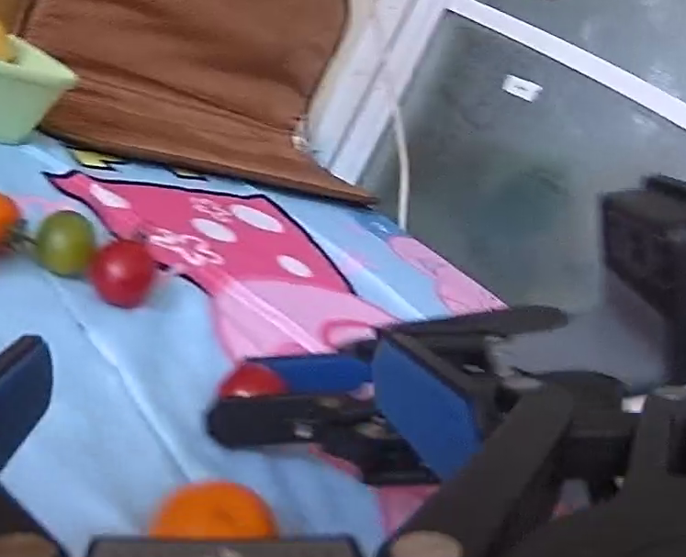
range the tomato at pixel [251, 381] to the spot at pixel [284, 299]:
5.5 in
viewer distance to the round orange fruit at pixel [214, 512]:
7.0 in
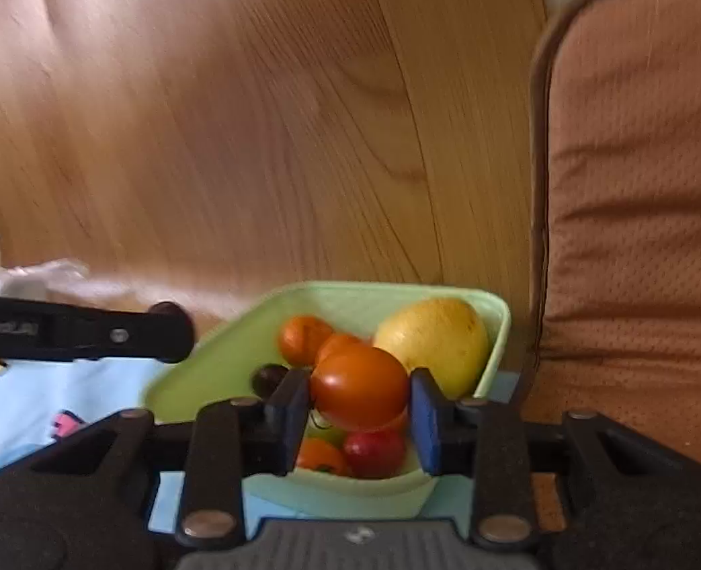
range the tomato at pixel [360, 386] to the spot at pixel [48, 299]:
19.2 in
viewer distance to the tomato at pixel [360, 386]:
5.2 in
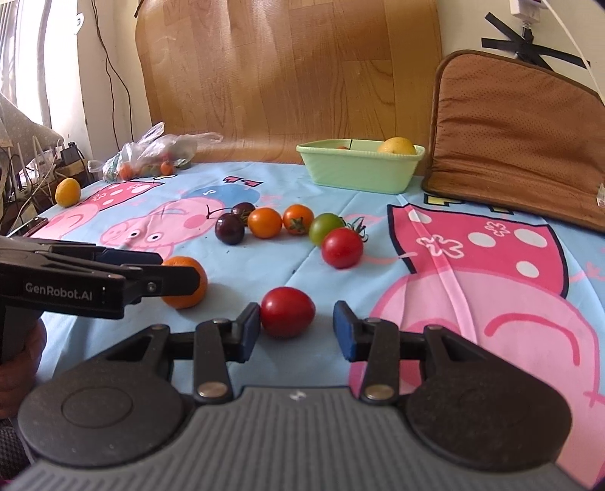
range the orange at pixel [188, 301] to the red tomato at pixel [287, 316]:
3.1 in
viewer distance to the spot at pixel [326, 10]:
14.4 in
